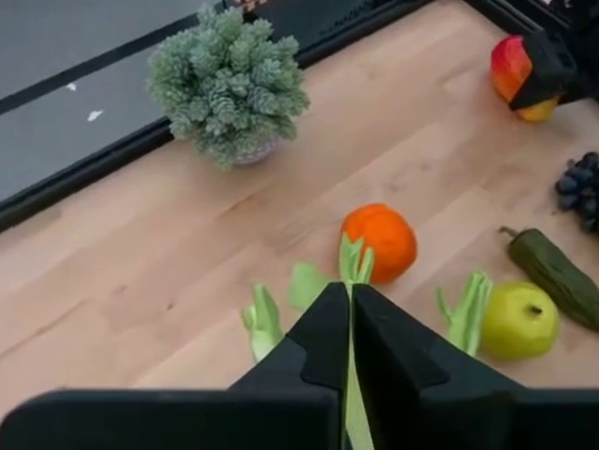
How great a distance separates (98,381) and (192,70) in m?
0.290

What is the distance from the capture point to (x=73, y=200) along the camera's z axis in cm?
44.7

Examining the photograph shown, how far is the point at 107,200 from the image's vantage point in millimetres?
449

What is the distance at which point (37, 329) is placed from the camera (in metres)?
0.386

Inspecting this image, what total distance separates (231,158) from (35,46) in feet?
5.775

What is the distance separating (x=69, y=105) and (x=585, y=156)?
1660 millimetres

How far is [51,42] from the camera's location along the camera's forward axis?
1.717m

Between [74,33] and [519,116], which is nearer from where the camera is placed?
[519,116]

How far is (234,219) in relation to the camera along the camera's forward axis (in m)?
0.447

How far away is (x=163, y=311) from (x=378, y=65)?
0.408 meters

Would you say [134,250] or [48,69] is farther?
[48,69]

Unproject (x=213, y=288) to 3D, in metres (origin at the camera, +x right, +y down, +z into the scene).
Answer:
(-0.083, 0.062, 0.412)

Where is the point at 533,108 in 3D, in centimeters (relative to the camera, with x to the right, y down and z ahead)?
(28.0, -13.9, 49.7)

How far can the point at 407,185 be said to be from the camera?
476 millimetres

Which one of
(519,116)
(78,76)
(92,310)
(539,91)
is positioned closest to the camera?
(92,310)

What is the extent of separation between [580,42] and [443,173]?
191 mm

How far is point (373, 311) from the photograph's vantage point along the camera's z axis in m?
0.086

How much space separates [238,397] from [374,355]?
0.047 metres

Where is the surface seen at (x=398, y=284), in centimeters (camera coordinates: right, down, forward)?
(10.0, 6.0, 42.3)

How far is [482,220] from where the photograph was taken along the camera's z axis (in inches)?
18.13

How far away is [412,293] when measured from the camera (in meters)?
0.419

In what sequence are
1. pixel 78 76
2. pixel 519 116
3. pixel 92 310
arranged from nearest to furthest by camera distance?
pixel 92 310 < pixel 519 116 < pixel 78 76

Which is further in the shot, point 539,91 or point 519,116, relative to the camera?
point 519,116
